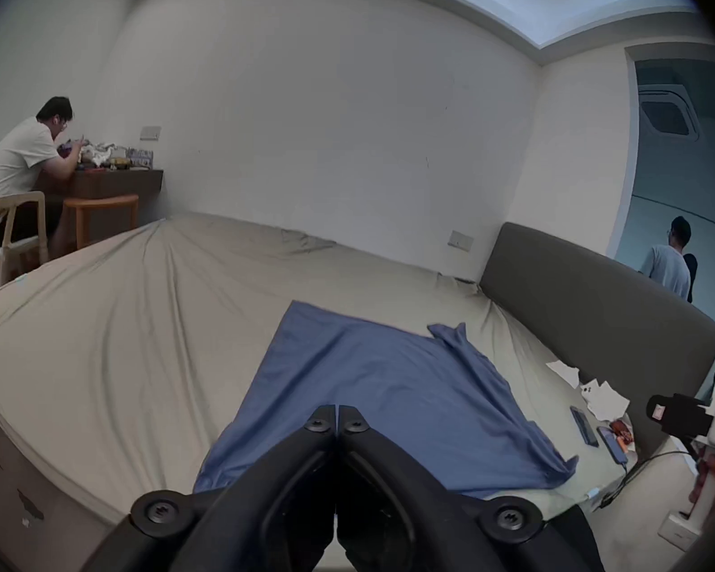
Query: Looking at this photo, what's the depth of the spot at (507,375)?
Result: 0.66 metres
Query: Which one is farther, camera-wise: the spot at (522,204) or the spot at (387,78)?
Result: the spot at (522,204)
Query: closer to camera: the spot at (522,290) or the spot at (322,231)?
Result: the spot at (522,290)
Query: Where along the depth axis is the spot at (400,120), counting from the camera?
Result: 1.29 metres
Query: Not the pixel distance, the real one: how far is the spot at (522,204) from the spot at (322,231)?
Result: 1.32 metres
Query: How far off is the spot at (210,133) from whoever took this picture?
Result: 1.20 metres
